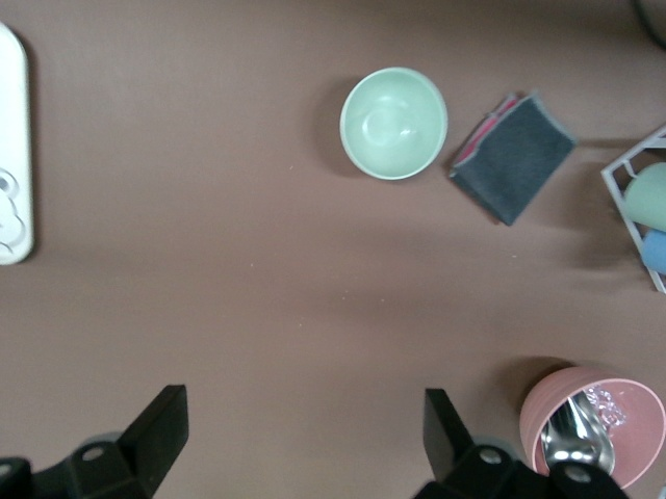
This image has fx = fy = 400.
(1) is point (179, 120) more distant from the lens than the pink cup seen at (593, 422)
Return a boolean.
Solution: false
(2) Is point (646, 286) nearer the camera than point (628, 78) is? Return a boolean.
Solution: false
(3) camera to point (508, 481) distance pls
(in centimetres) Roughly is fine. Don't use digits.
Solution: ten centimetres
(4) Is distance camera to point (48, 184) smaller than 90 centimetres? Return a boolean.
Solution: true
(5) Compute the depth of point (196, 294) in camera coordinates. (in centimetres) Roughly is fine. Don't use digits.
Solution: fifty-three centimetres
